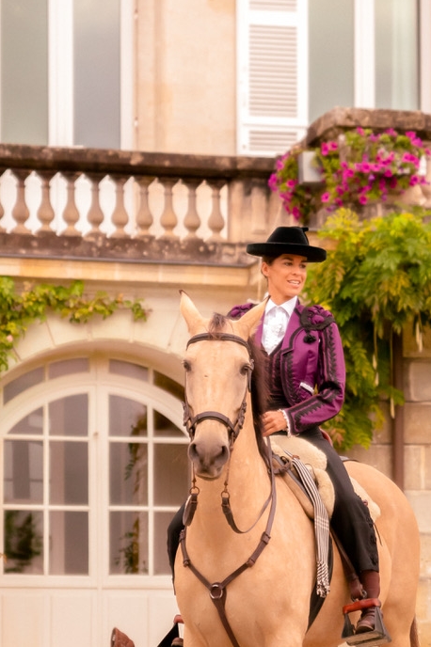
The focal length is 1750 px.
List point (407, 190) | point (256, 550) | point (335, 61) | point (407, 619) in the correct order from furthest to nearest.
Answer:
point (335, 61) > point (407, 190) > point (407, 619) > point (256, 550)

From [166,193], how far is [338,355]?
239 inches

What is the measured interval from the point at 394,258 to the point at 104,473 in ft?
9.77

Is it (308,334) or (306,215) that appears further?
(306,215)

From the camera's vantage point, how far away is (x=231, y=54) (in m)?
14.0

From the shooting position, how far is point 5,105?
45.4ft

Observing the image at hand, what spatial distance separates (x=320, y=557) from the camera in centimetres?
658

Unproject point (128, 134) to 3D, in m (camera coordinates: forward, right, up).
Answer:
(13.97, -0.70, 1.51)

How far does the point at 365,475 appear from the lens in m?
7.55

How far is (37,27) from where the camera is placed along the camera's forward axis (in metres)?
14.0

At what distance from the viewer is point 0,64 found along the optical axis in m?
13.9

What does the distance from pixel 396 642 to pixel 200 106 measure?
7161 millimetres

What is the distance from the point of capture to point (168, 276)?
12.8 meters

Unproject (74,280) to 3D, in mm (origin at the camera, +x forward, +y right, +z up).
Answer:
(12696, -1019, 311)

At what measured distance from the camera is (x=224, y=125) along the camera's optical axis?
13.9 meters

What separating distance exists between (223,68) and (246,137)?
626 mm

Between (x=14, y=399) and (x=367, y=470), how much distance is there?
19.0 ft

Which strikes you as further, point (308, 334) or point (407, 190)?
point (407, 190)

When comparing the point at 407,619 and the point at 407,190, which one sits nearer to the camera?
the point at 407,619

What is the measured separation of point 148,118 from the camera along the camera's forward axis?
1383 centimetres

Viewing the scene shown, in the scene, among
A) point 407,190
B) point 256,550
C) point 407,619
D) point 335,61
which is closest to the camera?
point 256,550

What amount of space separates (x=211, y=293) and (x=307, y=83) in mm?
2209

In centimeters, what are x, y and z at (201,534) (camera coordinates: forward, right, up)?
(617, -5, -74)
